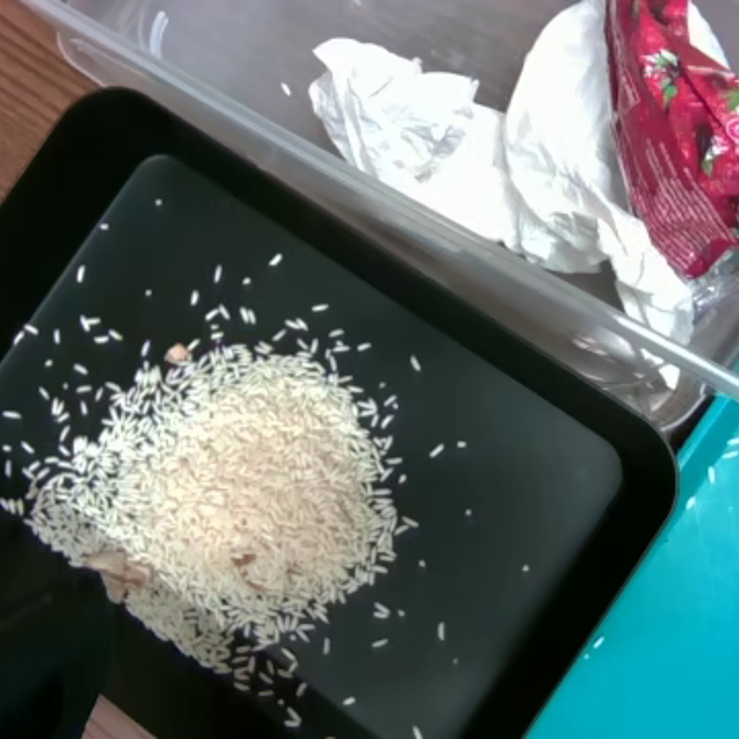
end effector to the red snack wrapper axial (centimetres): 14.3
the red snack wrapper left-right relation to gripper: right
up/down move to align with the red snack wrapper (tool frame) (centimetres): 3.2 up
